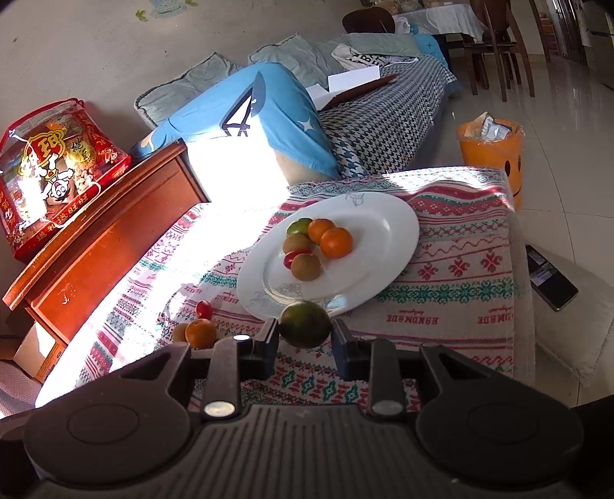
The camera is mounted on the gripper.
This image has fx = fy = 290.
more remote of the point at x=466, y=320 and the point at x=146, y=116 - The point at x=146, y=116
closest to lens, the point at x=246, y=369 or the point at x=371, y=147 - The point at x=246, y=369
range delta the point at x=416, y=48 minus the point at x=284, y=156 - 83.4 centimetres
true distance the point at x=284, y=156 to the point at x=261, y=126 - 6.3 centimetres
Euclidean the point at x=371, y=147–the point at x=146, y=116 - 64.3 centimetres
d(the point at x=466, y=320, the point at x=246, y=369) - 16.0 centimetres
